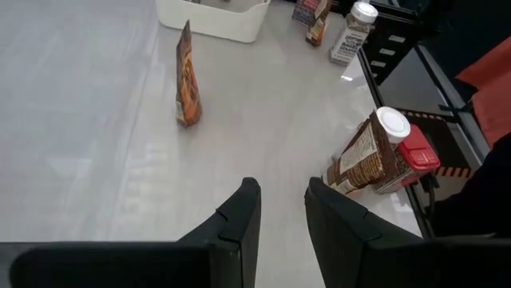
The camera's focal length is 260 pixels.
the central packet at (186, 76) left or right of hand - left
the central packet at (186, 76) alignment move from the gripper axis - left 93 millimeters / up 29 millimeters
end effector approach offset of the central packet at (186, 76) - 211 millimeters
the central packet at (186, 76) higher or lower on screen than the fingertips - higher
